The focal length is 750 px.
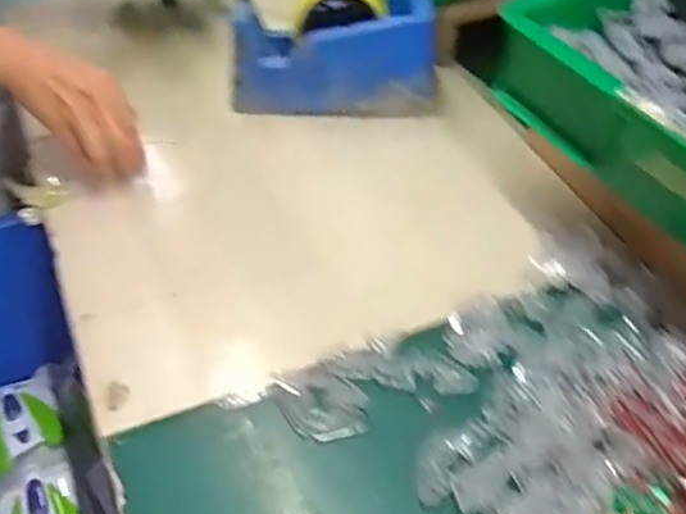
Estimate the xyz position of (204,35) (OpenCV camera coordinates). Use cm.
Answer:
(-15.6, -25.0, 84.4)

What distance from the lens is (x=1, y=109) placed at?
3.486ft

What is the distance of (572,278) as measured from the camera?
1.949 ft

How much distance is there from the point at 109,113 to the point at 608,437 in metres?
0.475

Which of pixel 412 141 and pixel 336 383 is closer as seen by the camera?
pixel 336 383

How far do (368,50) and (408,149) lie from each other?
0.102 meters

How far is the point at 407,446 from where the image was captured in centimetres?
49.7

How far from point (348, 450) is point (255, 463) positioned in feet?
0.201

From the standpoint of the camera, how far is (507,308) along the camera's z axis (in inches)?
22.40

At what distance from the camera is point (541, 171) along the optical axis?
2.342ft

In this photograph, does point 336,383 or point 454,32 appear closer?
point 336,383

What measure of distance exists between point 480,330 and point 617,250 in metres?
0.147

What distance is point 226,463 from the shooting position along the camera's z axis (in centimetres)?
49.2

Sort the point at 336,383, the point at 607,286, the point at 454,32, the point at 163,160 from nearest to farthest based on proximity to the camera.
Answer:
1. the point at 336,383
2. the point at 607,286
3. the point at 163,160
4. the point at 454,32

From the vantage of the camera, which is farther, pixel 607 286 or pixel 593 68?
pixel 607 286

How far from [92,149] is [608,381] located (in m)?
0.460

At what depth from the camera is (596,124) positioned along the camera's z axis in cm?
51.2

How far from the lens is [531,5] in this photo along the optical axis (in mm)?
554

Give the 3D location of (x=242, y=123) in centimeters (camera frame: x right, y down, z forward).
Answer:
(-9.9, -13.2, 74.4)

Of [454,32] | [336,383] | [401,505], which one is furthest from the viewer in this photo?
[454,32]

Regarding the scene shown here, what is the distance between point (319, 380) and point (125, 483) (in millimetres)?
145

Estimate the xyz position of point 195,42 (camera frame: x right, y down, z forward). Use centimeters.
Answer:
(-16.6, -24.2, 84.4)

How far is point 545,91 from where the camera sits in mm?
538
